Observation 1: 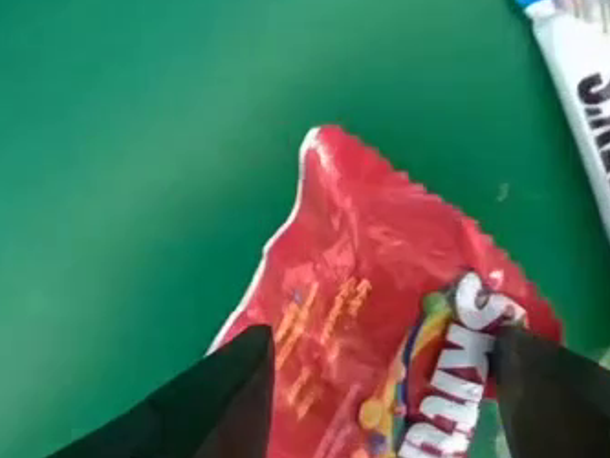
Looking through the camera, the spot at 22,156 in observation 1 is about 11.9 centimeters away.
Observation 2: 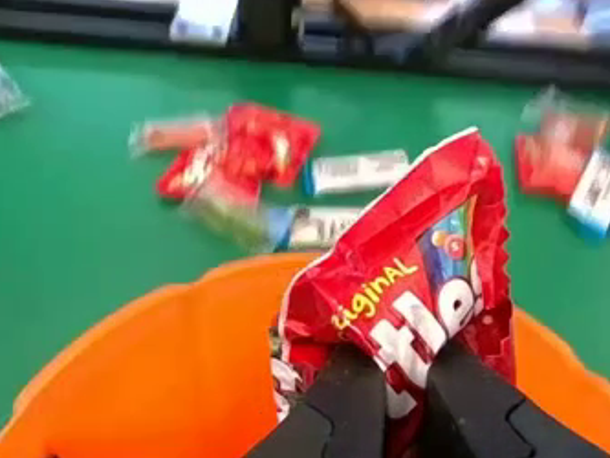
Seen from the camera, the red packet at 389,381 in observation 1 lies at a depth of 10.7 centimeters.
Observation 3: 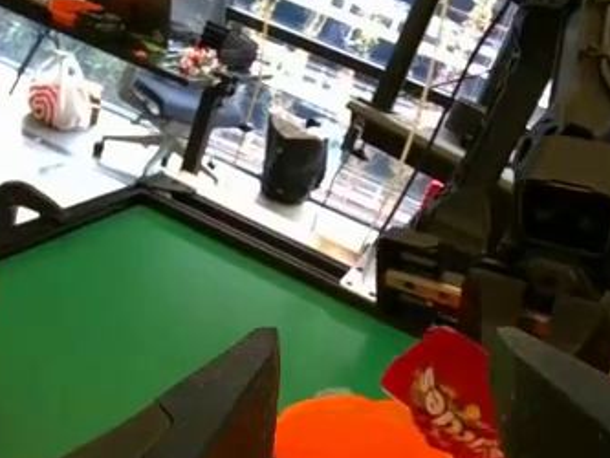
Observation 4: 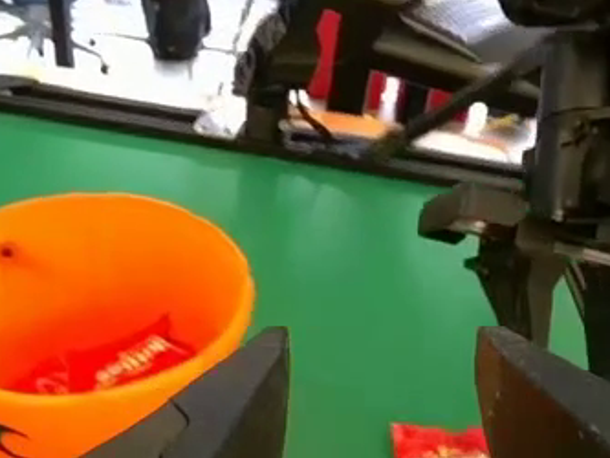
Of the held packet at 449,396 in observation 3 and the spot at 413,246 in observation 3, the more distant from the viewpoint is the spot at 413,246 in observation 3.
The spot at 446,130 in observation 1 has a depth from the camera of 11.9 centimeters.
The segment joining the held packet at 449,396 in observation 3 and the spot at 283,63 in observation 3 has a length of 335.8 centimeters.
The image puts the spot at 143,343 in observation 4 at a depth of 39.5 centimeters.
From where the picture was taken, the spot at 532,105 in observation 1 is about 11.9 centimeters away.
